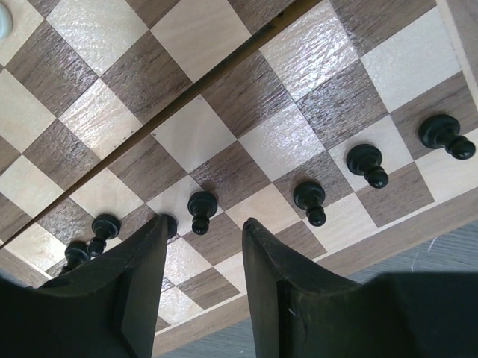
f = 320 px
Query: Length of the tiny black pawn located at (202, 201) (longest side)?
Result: 0.9 inches.
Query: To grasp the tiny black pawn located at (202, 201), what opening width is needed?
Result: 0.5 inches.
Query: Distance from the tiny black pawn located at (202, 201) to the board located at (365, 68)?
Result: 3.7 inches.
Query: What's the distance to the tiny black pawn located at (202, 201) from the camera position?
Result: 6.5 inches.
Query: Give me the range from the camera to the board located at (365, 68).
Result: 5.2 inches.
